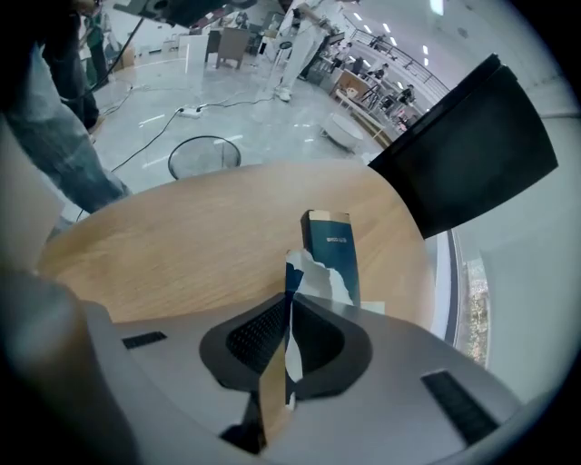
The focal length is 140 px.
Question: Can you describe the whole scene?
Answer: A gripper reaches over a table in a bright indoor workspace, with a torn piece of material between its jaws and a dark blue box just beyond. A black panel stands to the right. Behind the table there is a shiny floor with a cable running across it, and people and furniture can be seen in the background.

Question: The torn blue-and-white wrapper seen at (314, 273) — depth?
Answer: ~4.3 in.

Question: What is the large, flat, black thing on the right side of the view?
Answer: It looks like a black screen or monitor.

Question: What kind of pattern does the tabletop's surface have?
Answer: It has a light brown wood-grain pattern.

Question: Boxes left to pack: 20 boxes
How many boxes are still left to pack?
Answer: There are 20 boxes left to pack.

